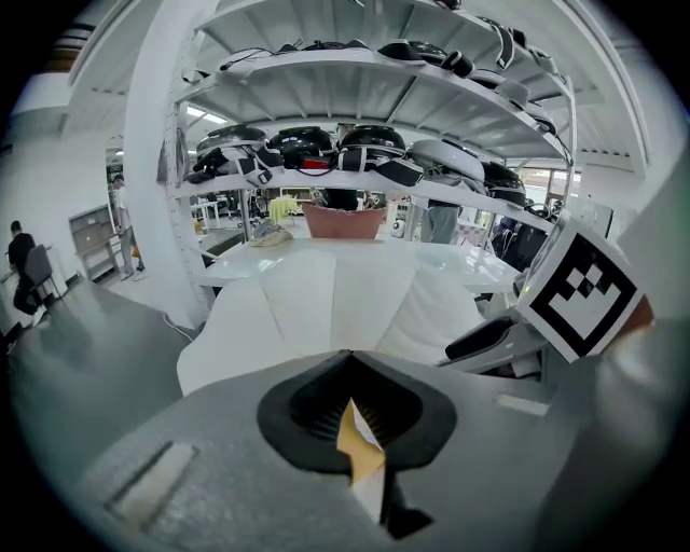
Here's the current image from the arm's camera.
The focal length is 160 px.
[INFO] farther from camera (the reddish basin vs point (224,179)): reddish basin
[INFO] can see the seat: Y.
[INFO] point (491,266) camera range (cm): 83
